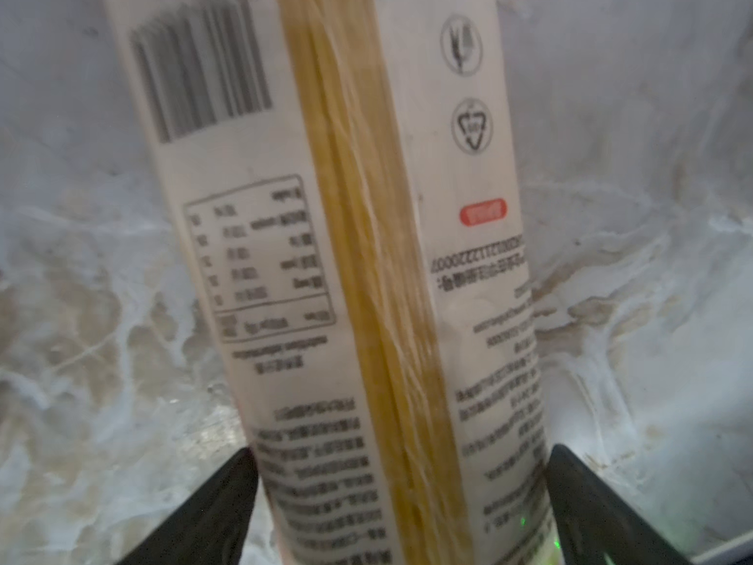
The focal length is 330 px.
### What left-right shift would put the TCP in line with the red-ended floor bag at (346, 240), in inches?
0.4 inches left

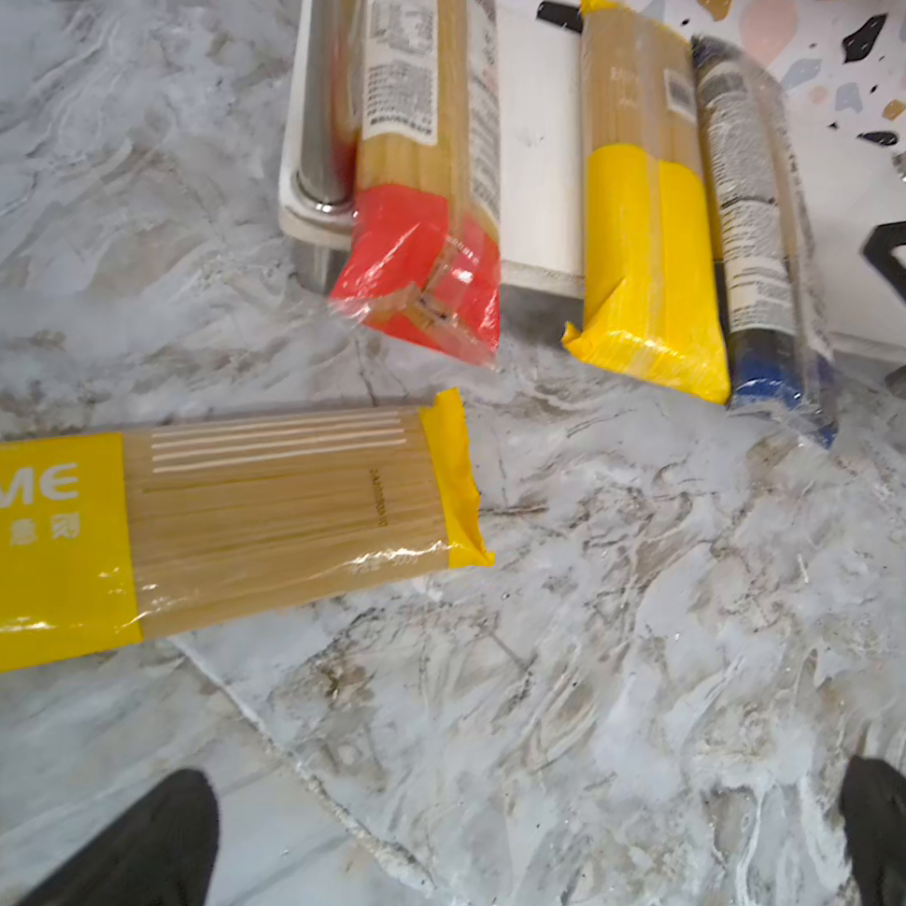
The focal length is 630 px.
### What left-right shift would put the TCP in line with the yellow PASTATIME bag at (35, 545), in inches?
7.3 inches left

